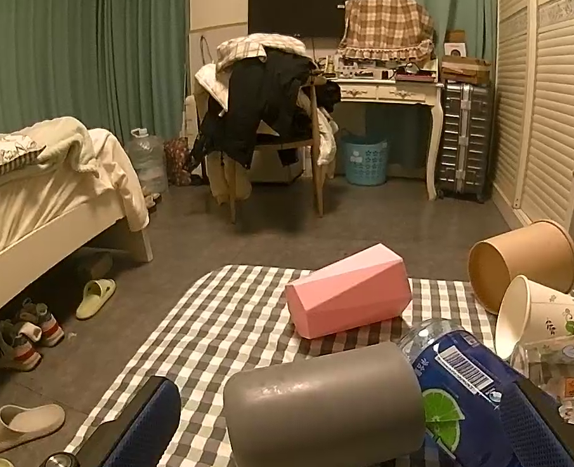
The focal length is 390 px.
Does the photo show a white printed paper cup?
Yes.
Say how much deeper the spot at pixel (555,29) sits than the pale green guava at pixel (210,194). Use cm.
Not in frame.
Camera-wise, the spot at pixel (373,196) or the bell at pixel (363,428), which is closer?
Not in this picture.
Locate a wardrobe and estimate the distance from the camera (cm).
(543,57), 135.7cm
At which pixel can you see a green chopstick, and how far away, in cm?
Can't see any green chopstick.
Do you have the blue plastic bottle in sight?
Yes.
